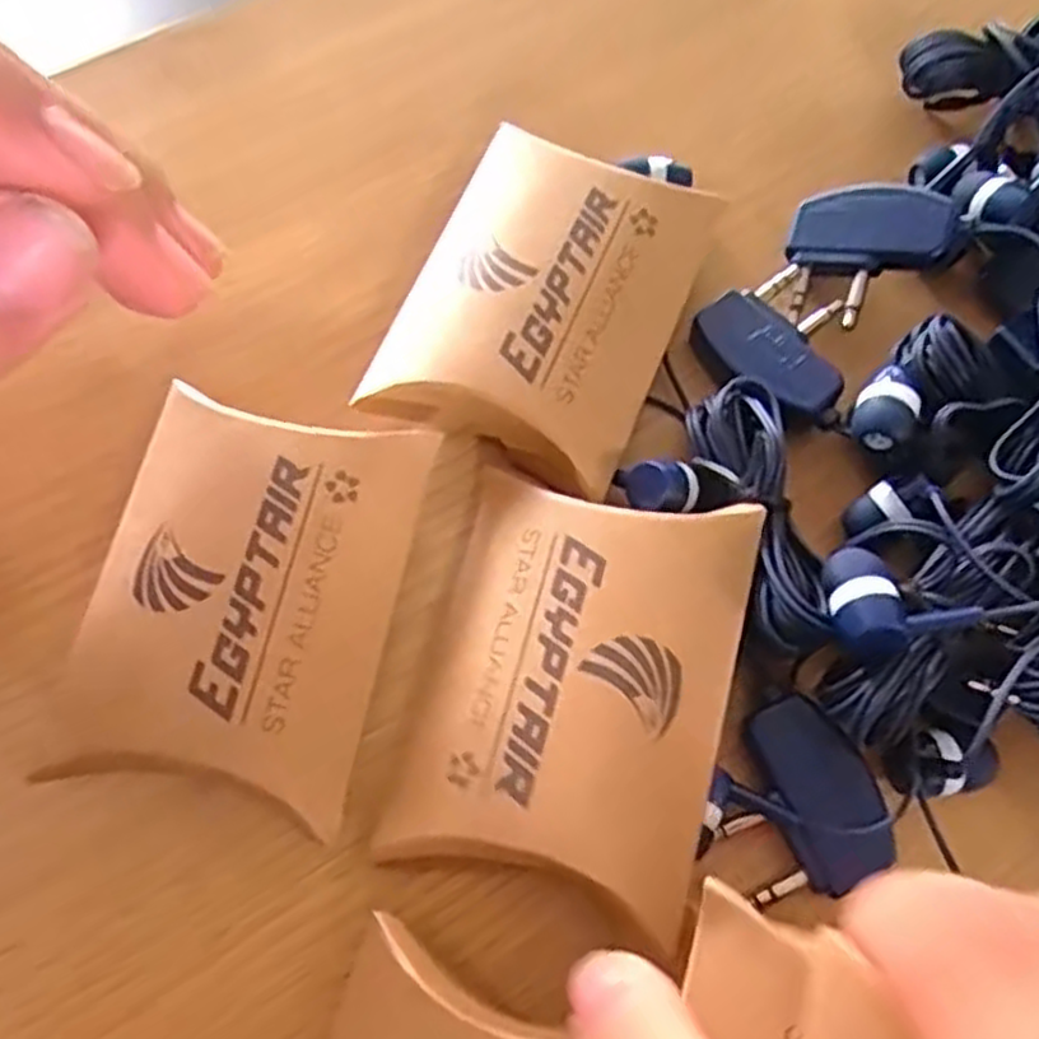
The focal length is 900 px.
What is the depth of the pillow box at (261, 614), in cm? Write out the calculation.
Opposite edges: (425, 431), (319, 840)
Physical span ≈ 8.0 cm
Apparent span = √((425 − 319)² + (840 − 431)²) = 423 px
Distance from the camera = focal length × physical span / apparent span = 900 × 8.0 / 423 = 17.0 cm
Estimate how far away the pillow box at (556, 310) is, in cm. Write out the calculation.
Opposite edges: (655, 177), (531, 475)
Physical span ≈ 7.0 cm
Apparent span = √((655 − 531)² + (475 − 177)²) = 323 px
Distance from the camera = focal length × physical span / apparent span = 900 × 7.0 / 323 = 19.5 cm
